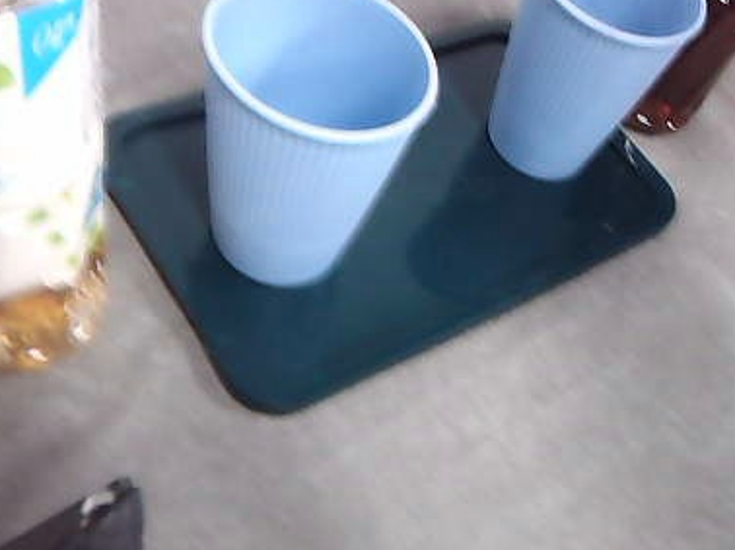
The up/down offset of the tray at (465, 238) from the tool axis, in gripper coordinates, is 57 mm down.
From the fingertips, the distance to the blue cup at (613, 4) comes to 373 mm.
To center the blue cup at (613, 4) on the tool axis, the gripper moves 80 mm right and 48 mm up.
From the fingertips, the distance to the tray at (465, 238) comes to 313 mm.
